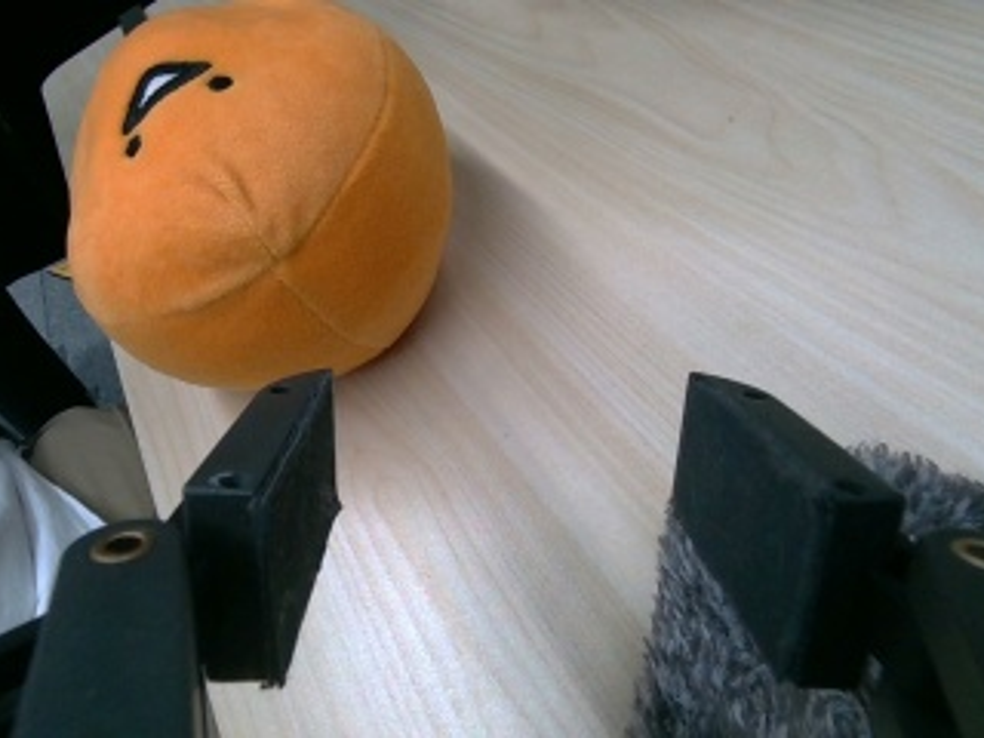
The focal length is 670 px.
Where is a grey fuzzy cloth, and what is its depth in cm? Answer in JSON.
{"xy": [711, 693], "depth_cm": 12.8}
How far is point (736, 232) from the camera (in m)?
0.21
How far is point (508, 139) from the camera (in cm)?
26.9
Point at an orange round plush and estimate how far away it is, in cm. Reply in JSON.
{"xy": [262, 176], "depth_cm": 15.6}
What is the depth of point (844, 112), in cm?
21.7
